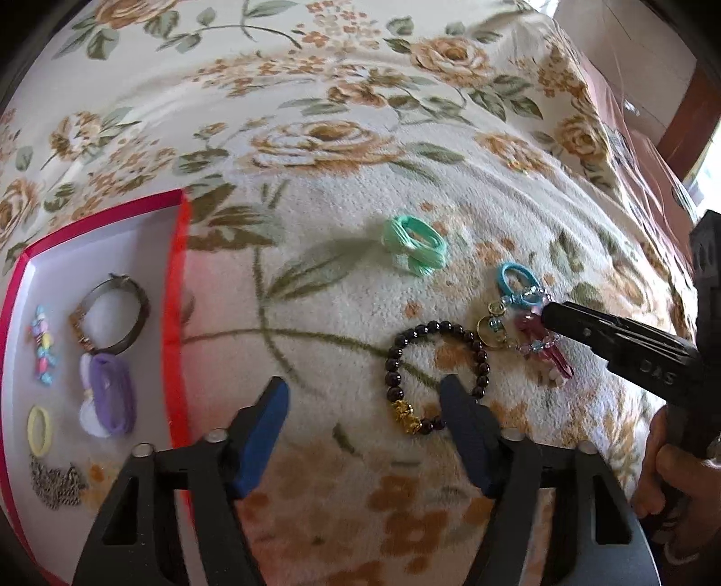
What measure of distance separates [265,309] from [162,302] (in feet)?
0.241

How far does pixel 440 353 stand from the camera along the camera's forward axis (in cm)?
16.4

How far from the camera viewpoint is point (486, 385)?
154mm

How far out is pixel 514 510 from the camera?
0.148ft

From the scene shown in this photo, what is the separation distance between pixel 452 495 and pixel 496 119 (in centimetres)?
58.1

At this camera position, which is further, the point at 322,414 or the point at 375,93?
the point at 375,93

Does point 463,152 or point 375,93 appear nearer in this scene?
point 463,152

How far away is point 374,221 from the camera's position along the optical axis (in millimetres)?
208

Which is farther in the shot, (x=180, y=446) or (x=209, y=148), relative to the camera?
(x=209, y=148)

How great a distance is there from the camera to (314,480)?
12.0 cm

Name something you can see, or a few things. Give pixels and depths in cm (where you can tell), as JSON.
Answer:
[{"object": "red tray", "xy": [173, 288], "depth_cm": 14.6}, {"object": "black bead bracelet", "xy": [433, 373]}, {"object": "green hair tie", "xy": [415, 244]}]

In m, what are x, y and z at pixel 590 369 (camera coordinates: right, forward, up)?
(0.180, 0.166, -0.049)

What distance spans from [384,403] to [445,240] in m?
0.133

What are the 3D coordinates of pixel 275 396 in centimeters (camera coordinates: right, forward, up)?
(-3.4, 9.9, -3.3)

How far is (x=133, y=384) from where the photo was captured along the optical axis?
0.400ft

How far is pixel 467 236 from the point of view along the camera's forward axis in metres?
0.215

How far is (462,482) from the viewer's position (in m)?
0.124

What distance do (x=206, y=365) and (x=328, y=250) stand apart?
0.362ft
